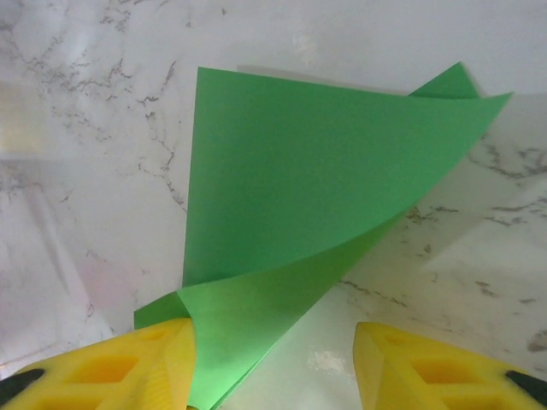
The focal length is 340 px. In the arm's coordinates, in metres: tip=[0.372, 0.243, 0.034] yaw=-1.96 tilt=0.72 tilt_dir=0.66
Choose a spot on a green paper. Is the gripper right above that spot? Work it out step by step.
Green paper: pixel (306, 170)
Spot straight below the gripper: (312, 314)
Gap right in the image ≈ 0.000 m
Gap up in the image ≈ 0.047 m
Image right, in the arm's axes = (cos(yaw), sin(yaw)) = (cos(-1.96), sin(-1.96)) = (-0.379, -0.925)
Image up, in the arm's axes = (-sin(yaw), cos(yaw)) = (0.925, -0.379)
Move = gap right · image right + gap up · image up = 0.000 · (-0.379, -0.925) + 0.047 · (0.925, -0.379) = (0.043, -0.018) m
Target = tip + move = (0.372, 0.243) + (0.043, -0.018) = (0.415, 0.225) m
Length of the move = √(0.043² + (-0.018)²) = 0.047 m
Lined up (within 0.02 m)? 0.047 ≥ 0.02, so no
